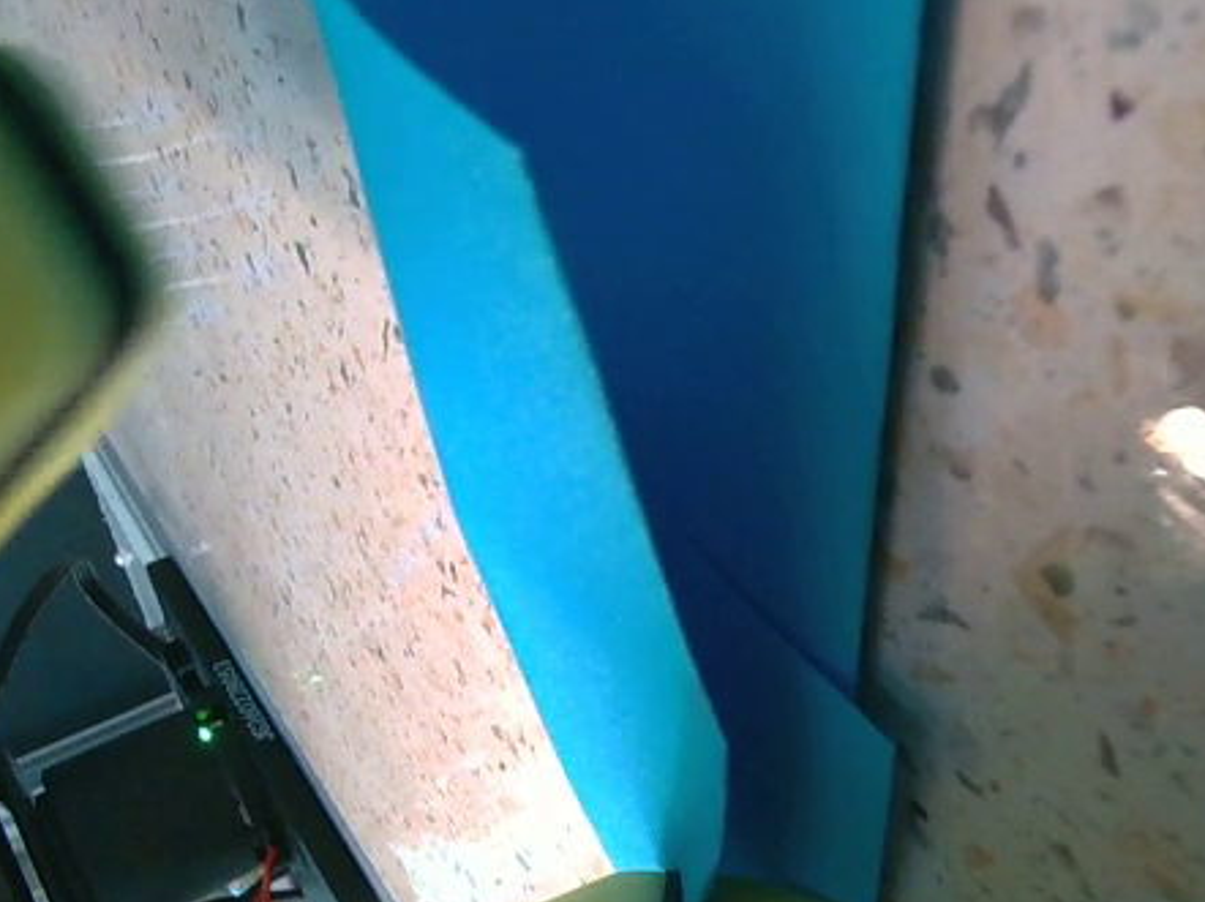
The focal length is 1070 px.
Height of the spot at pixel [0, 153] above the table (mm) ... 37
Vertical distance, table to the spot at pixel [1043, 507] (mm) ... 0
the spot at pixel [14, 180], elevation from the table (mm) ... 37
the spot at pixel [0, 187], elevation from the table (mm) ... 38
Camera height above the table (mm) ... 42
